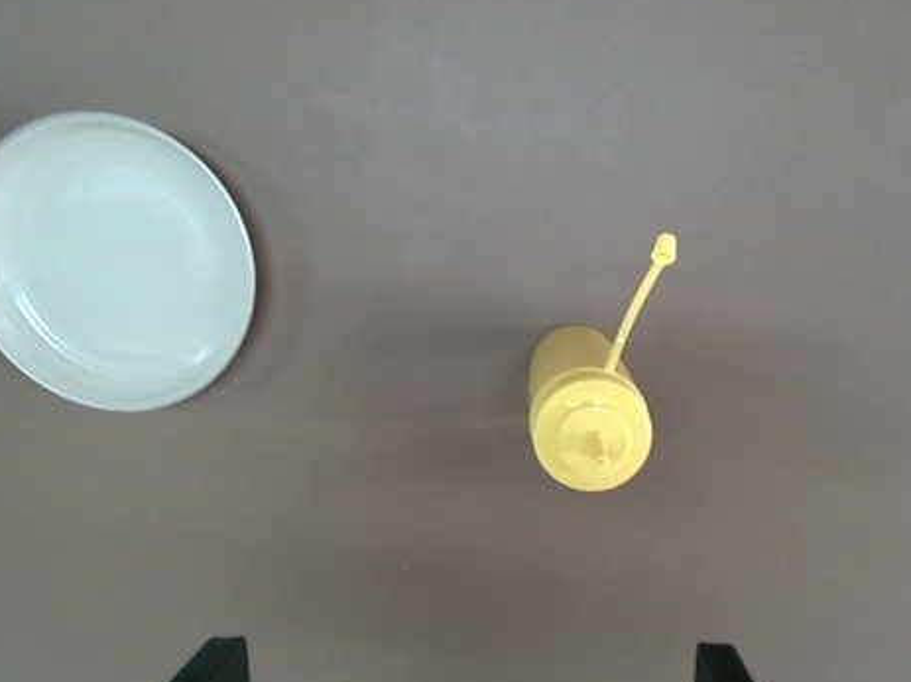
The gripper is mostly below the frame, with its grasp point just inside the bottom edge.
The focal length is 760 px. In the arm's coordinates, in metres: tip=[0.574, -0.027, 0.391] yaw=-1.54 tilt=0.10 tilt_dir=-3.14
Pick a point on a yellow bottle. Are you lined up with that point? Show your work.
Yellow bottle: at (587, 419)
Spot straight below the gripper: (509, 351)
Offset right in the image ≈ 0.043 m
Offset up in the image ≈ -0.006 m
Image right, in the arm's axes = (cos(yaw), sin(yaw)) = (cos(-1.54), sin(-1.54)) = (0.031, -1.000)
Image up, in the arm's axes = (-sin(yaw), cos(yaw)) = (1.000, 0.031)
Move = offset right × image right + offset up × image up = 0.043 × (0.031, -1.000) + (-0.006) × (1.000, 0.031) = (-0.005, -0.043) m
Target = tip + move = (0.574, -0.027) + (-0.005, -0.043) = (0.569, -0.070) m
Length of the move = √((-0.005)² + (-0.043)²) = 0.043 m
Lined up (within 0.02 m)? 0.043 ≥ 0.02, so no
